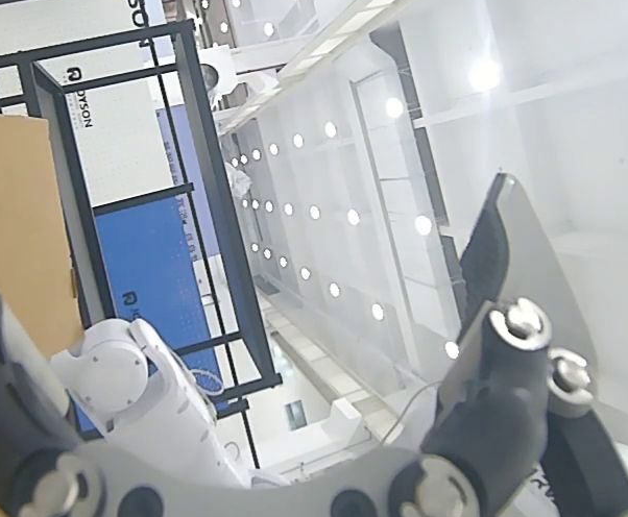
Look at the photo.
**Question:** Does the spot at <627, 204> fall at a range of less than 200 cm from the camera? Answer in JSON.
**Answer:** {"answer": false}

**Question:** Let me check the distance from the spot at <431, 32> to the spot at <382, 246>. Give it in cm. Answer in JSON.
**Answer:** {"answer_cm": 247}

**Question:** How far from the camera would you say the spot at <196, 205> is in cm? Answer in JSON.
**Answer:** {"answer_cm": 319}

**Question:** Any idea how far the spot at <184, 156> is from the spot at <196, 205> in cm? Answer in JSON.
**Answer:** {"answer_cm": 33}

